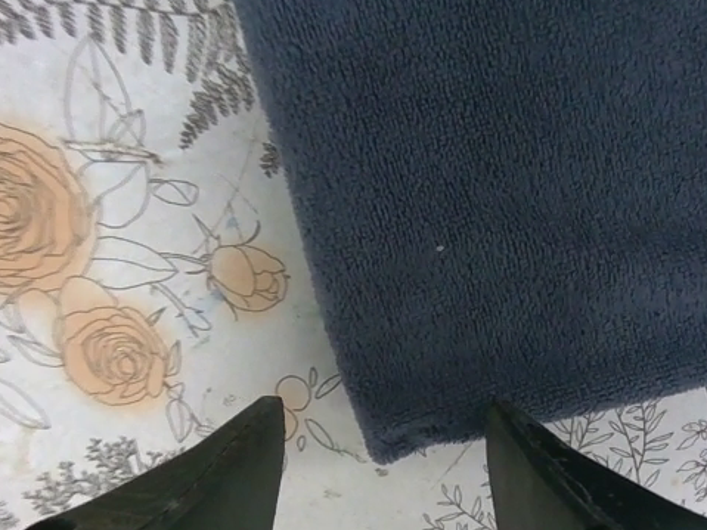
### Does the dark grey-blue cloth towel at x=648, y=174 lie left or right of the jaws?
right

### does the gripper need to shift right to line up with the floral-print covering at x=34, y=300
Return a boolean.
false

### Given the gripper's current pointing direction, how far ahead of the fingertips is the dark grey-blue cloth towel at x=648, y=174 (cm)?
3.2cm

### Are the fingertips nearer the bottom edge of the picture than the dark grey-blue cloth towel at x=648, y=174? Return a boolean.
true

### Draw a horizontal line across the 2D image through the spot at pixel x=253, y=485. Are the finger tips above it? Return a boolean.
true

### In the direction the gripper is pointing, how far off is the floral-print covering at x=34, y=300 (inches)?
0.8in

